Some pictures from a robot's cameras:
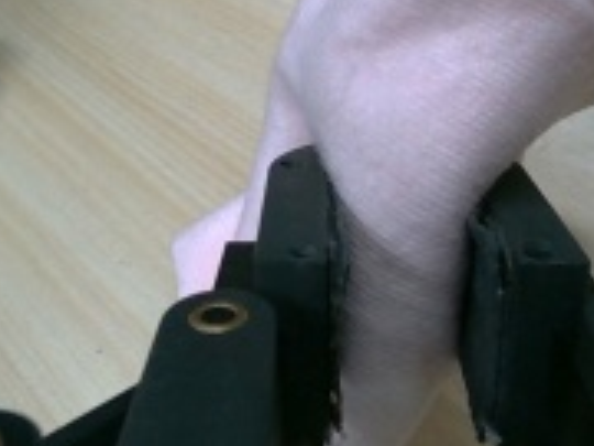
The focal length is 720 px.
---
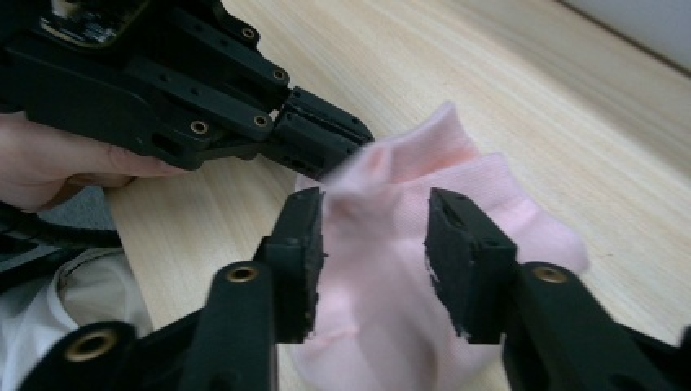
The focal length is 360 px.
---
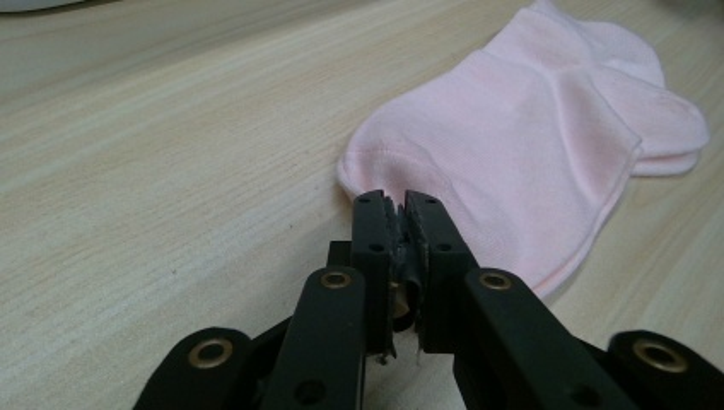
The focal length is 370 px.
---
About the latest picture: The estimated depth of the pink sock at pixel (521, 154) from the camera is 143 millimetres.
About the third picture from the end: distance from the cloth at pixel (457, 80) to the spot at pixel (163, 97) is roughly 134 millimetres
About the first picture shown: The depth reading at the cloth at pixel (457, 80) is 77 millimetres.
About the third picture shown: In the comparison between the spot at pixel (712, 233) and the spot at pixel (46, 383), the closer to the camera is the spot at pixel (46, 383).
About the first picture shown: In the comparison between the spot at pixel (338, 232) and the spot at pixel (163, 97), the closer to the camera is the spot at pixel (338, 232).
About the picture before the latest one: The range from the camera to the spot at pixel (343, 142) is 142 millimetres.
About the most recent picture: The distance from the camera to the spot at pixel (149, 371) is 88 millimetres.
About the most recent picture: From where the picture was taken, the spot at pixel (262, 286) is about 103 millimetres away.
